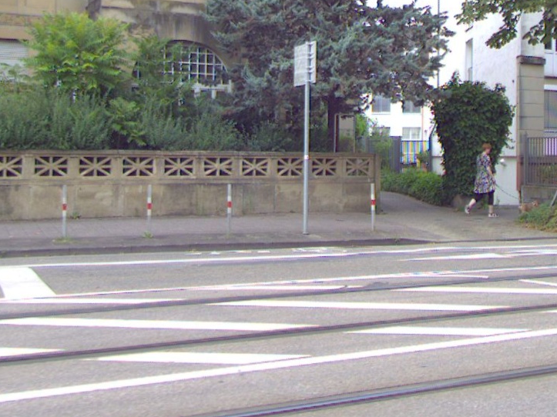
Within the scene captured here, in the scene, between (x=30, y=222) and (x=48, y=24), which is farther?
(x=48, y=24)

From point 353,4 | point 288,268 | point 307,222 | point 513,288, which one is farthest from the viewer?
point 353,4

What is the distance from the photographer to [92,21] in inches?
663

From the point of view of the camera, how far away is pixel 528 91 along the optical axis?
29329 mm

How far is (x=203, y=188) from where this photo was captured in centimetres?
1691

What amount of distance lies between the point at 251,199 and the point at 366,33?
4497mm

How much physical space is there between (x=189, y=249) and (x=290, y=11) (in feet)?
28.1

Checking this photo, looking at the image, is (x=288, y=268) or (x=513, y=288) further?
(x=288, y=268)

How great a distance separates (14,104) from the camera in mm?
14728

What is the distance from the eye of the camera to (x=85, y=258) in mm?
10234

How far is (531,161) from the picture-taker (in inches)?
1150

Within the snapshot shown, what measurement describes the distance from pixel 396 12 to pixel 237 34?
4.03 meters

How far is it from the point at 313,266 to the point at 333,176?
8896mm

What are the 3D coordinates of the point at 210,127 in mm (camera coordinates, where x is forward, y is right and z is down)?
(17455, -1588, -1806)

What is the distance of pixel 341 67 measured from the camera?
1674 cm

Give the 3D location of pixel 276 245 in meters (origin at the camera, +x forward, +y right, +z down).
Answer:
(12.45, -0.04, 0.58)

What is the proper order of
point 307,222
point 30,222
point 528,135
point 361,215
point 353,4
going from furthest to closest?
point 528,135 → point 353,4 → point 361,215 → point 307,222 → point 30,222

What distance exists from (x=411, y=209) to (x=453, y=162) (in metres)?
2.57

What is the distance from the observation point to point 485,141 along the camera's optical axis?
20.0 m

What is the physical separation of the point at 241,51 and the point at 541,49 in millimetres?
15900

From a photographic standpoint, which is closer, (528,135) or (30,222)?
(30,222)

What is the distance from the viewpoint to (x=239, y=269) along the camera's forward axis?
940cm

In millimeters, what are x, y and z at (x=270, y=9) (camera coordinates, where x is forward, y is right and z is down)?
(16619, -188, -4264)
